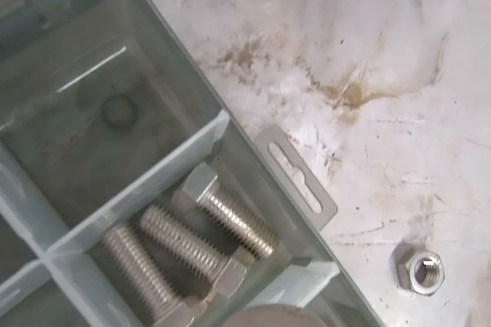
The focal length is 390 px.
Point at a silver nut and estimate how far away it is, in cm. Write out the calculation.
Pixel: (420, 272)
Endpoints: (396, 266), (444, 276)
Apparent span = √((444 − 396)² + (276 − 266)²) = 49 px
True span ≈ 2.6 cm
Distance from the camera = focal length × true span ÷ apparent span = 390 × 2.6 ÷ 49 = 20.7 cm
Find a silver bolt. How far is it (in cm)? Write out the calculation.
Pixel: (201, 192)
Endpoints: (185, 179), (273, 251)
Apparent span = √((273 − 185)² + (251 − 179)²) = 114 px
True span ≈ 4.9 cm
Distance from the camera = focal length × true span ÷ apparent span = 390 × 4.9 ÷ 114 = 16.8 cm
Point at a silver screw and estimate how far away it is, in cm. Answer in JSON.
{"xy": [174, 310], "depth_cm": 15.3}
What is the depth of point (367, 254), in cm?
20.4
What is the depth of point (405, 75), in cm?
21.8
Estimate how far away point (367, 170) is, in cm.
20.8
